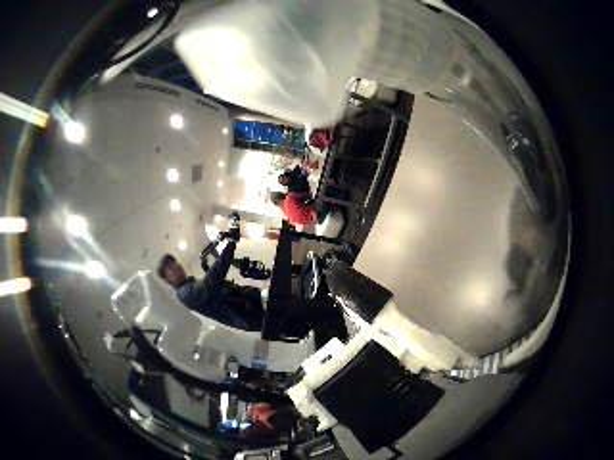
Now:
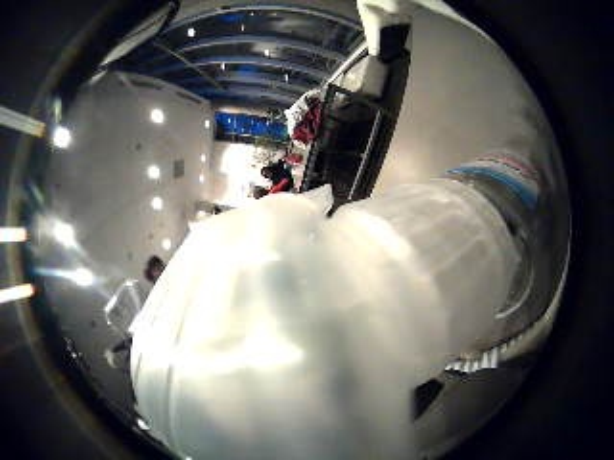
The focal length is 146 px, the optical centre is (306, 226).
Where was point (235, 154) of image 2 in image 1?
[252, 161]
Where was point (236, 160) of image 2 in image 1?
[254, 166]
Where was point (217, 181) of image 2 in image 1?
[235, 186]
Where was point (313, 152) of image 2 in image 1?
[329, 159]
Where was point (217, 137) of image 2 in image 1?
[235, 143]
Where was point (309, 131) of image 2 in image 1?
[326, 138]
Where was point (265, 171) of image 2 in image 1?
[282, 178]
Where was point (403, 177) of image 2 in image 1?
[418, 175]
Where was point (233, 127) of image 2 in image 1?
[250, 135]
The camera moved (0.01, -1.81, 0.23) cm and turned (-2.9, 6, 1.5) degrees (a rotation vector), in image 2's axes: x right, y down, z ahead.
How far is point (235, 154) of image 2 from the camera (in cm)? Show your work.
In image 1: (252, 161)
Lens distortion: too large to triangulate
Depth by eye ~ 520.0 cm
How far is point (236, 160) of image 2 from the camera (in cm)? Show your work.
In image 1: (254, 166)
Lens distortion: too large to triangulate
Depth by eye ~ 528.5 cm
